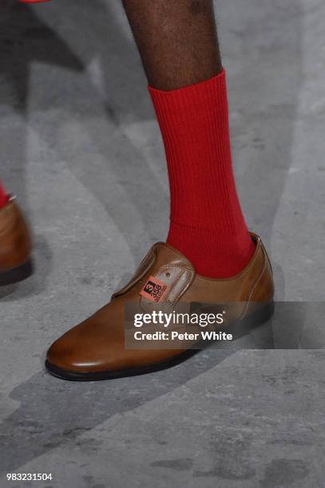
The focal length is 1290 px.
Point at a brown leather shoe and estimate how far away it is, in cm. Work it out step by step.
Location: (141, 292)
Endpoints: (47, 367), (267, 261)
Size in pixels = √((267 − 47)² + (367 − 261)²) = 244 px
Physical size ≈ 28.3 cm
Depth = focal length × physical size / size in pixels = 1290 × 28.3 / 244 = 149.6 cm
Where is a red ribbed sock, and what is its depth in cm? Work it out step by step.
Location: (203, 178)
Endpoints: (188, 87), (219, 277)
Size in pixels = √((219 − 188)² + (277 − 87)²) = 193 px
Physical size ≈ 22.3 cm
Depth = focal length × physical size / size in pixels = 1290 × 22.3 / 193 = 149.1 cm
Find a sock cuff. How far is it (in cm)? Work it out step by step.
Location: (192, 104)
Endpoints: (156, 114), (226, 94)
Size in pixels = √((226 − 156)² + (114 − 94)²) = 73 px
Physical size ≈ 8.1 cm
Depth = focal length × physical size / size in pixels = 1290 × 8.1 / 73 = 143.1 cm
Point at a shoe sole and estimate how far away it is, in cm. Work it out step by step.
Location: (169, 362)
Endpoints: (53, 375), (271, 316)
Size in pixels = √((271 − 53)² + (375 − 316)²) = 226 px
Physical size ≈ 26.4 cm
Depth = focal length × physical size / size in pixels = 1290 × 26.4 / 226 = 150.7 cm
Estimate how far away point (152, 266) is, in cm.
150.0
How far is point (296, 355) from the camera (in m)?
1.517
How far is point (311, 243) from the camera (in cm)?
177.8
